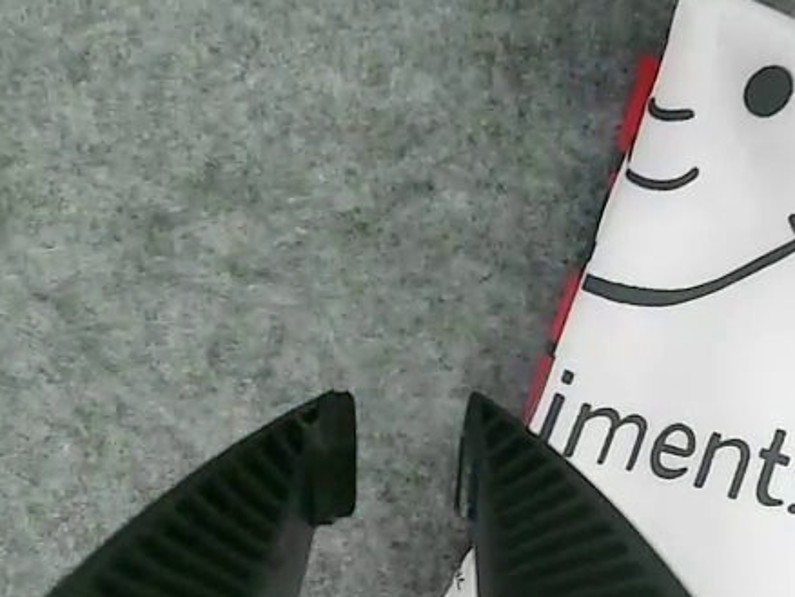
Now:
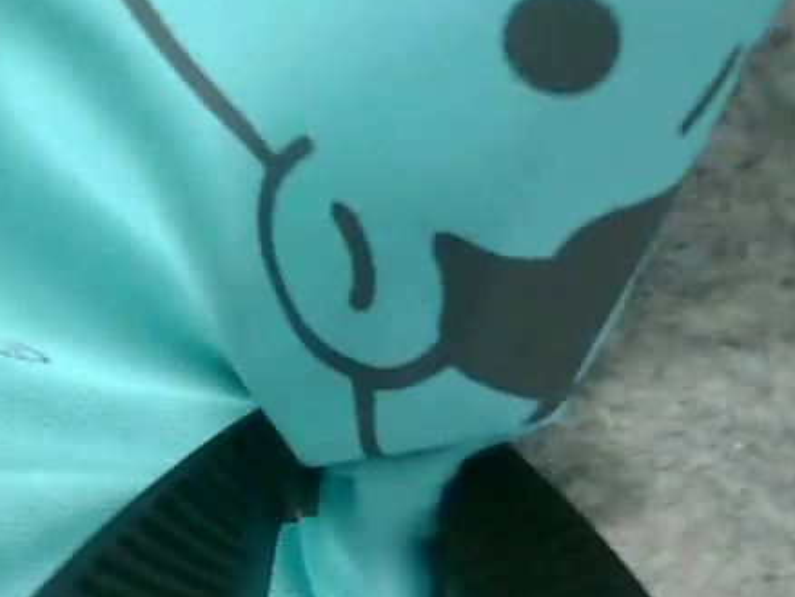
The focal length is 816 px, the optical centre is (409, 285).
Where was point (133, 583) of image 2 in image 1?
on the gripper
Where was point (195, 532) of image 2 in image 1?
on the gripper
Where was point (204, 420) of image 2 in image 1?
out of view
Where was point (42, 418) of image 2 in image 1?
out of view
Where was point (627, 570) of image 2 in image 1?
on the gripper
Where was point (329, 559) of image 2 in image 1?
out of view
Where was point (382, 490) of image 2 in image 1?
out of view
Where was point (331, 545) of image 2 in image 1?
out of view
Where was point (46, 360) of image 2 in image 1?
out of view
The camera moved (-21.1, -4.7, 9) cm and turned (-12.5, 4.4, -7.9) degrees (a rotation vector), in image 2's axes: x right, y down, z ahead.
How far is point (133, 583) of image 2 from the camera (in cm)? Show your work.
In image 1: it moves with the camera, so can't triangulate
Depth ~ 8.8 cm
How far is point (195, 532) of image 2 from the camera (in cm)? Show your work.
In image 1: it moves with the camera, so can't triangulate
Depth ~ 9.7 cm
